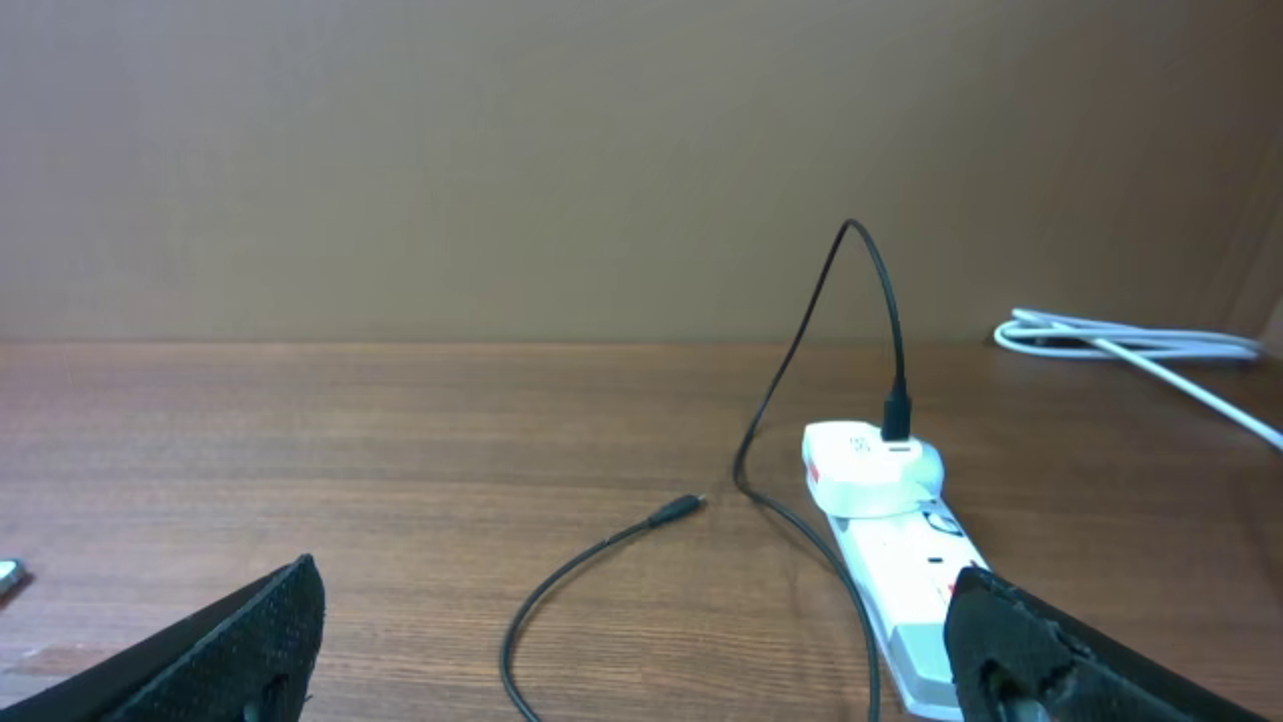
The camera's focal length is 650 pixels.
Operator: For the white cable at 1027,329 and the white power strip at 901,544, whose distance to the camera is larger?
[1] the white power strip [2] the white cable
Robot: [2]
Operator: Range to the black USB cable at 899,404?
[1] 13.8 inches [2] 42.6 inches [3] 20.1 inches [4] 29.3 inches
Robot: [1]
